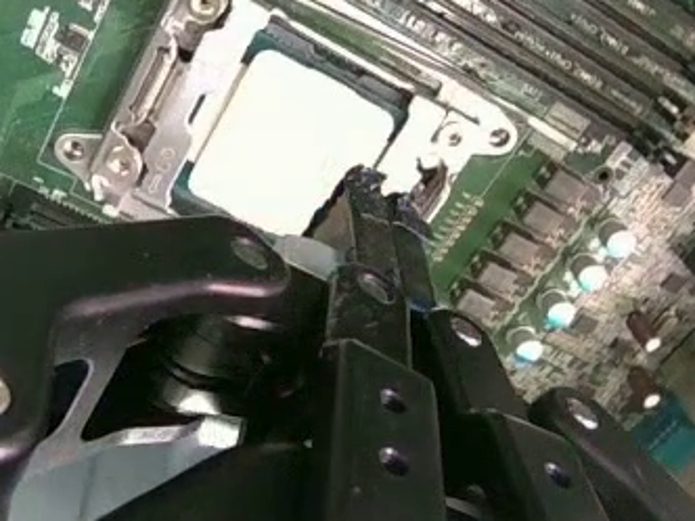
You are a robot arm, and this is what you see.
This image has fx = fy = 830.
(1) Is pixel <80, 189> or is pixel <84, 243> the farther one from the camera?
Solution: pixel <80, 189>
(2) Please report the distance between the lens and pixel <296, 363>. (in centimetres) Number only.
Solution: 11.2
(3) Estimate depth: pixel <553, 247>. (in centimetres) Number only.
Solution: 23.6
(4) Compared to pixel <248, 511>, how much farther from the lens is pixel <616, 93>? (in centimetres) Number only.
Solution: 13.6
(5) Let me know the depth of pixel <185, 114>. (in centimetres) Number only.
Solution: 20.0
(6) Find the real distance, not the image one, between pixel <296, 363> and pixel <248, 511>. (in centimetres) Number only.
Solution: 3.8
(7) Quick check: how far is pixel <616, 93> from pixel <80, 189>? (in centimetres) Number only.
Solution: 13.9
